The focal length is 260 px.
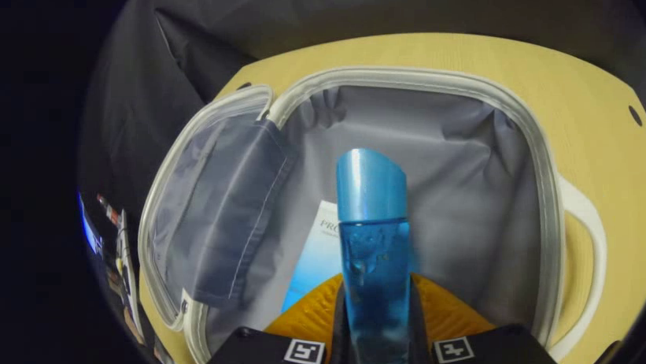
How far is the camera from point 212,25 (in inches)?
16.32

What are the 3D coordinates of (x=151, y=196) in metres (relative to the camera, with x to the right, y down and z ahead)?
(-0.259, 0.021, 0.319)

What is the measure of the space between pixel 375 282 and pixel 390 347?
42 mm

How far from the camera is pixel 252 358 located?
66 mm

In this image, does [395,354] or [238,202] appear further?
[238,202]

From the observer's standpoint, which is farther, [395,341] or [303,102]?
[303,102]

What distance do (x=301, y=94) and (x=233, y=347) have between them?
265mm

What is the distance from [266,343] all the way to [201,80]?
633mm

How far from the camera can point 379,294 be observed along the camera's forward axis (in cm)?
11.0

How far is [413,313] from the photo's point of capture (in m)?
0.10

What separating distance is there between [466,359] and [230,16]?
62.8cm

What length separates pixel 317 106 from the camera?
27.7 cm

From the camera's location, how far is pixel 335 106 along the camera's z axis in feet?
0.89

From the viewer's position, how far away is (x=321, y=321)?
0.10 meters

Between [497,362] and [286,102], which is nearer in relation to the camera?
[497,362]

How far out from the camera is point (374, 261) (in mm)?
111

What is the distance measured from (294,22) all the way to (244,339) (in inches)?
23.17

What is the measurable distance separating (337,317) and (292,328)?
2.1 cm

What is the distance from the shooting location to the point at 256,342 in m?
0.08

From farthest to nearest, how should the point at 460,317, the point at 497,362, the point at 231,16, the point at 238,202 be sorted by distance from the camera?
the point at 231,16, the point at 238,202, the point at 460,317, the point at 497,362

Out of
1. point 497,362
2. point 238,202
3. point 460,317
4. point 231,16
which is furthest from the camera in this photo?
point 231,16

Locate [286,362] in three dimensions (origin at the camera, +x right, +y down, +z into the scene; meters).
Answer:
(-0.016, 0.067, 0.065)

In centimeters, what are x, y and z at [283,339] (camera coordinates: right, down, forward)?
(-1.8, 6.5, 7.8)
